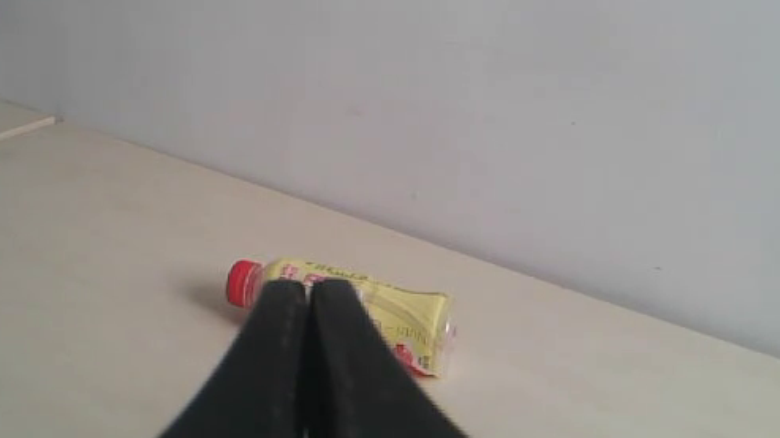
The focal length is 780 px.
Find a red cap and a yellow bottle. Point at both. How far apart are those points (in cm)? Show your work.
Red cap: pixel (239, 272), depth ≈ 70.3 cm
Yellow bottle: pixel (412, 323), depth ≈ 61.8 cm
Difference across the image ≈ 14.5 cm
Depth difference = 70.3 - 61.8 = 8.5 cm
Total distance = sqrt(difference across the image^2 + depth difference^2) = sqrt(14.5^2 + 8.5^2) = 16.8 cm
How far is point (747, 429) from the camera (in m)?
0.608
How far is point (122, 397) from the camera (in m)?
0.610
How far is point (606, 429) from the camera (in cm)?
60.1
